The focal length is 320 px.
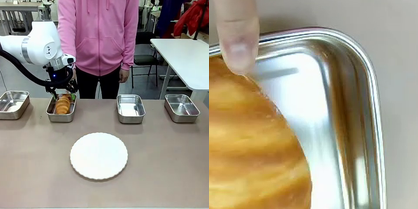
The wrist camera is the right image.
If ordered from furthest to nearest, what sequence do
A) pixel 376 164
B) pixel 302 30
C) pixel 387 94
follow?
pixel 387 94
pixel 376 164
pixel 302 30

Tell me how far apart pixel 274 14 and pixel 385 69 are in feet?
0.259

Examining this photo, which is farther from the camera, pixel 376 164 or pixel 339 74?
pixel 339 74

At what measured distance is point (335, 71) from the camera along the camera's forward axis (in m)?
0.194

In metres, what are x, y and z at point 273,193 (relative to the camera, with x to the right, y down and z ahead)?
(-0.020, 0.045, 0.155)

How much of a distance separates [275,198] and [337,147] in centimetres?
6.8

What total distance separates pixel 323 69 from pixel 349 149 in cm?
5.4

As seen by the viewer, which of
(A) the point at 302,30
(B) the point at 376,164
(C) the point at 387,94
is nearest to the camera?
(A) the point at 302,30

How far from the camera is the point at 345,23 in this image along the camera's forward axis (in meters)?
0.195

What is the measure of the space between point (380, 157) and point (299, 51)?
79 mm

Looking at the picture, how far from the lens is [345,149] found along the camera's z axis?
20.9 cm

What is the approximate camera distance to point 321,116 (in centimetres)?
20.4

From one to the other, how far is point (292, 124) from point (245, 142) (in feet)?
0.178

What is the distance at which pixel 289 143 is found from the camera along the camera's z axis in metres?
0.160

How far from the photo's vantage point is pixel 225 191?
14.9cm

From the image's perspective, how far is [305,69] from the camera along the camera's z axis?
0.639 ft

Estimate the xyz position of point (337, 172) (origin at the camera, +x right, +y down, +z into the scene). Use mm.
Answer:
(17, 47, 215)

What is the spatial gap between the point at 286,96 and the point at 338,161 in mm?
58

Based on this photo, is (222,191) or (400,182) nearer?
(222,191)

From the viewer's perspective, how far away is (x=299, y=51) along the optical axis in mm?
191

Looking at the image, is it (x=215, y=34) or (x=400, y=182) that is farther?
(x=400, y=182)

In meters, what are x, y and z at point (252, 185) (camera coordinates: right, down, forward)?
(-0.030, 0.040, 0.151)

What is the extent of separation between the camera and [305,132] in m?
0.204
